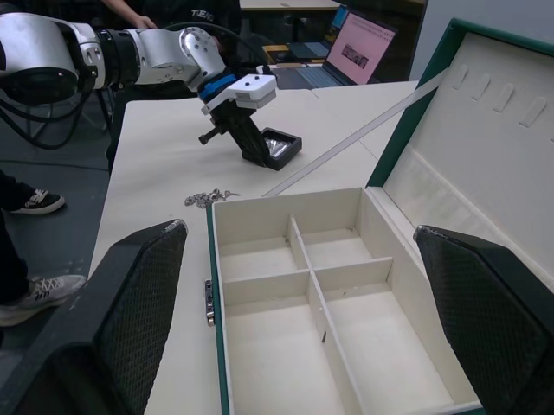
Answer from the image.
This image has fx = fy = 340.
As seen in the photo, which lies farther from the camera: the spot at pixel (x=42, y=296) or the spot at pixel (x=120, y=36)?
A) the spot at pixel (x=42, y=296)
B) the spot at pixel (x=120, y=36)
Answer: A
How far from the spot at pixel (x=120, y=36) is the spot at pixel (x=164, y=183)?
A) 80.9 centimetres
B) 38.4 centimetres
C) 170.4 centimetres
D) 18.2 centimetres
Answer: D
Give an estimate of the distance between the spot at pixel (x=400, y=194) and the spot at pixel (x=449, y=140).
A) 3.0 centimetres
B) 4.6 centimetres
C) 10.9 centimetres
D) 7.1 centimetres
Answer: D
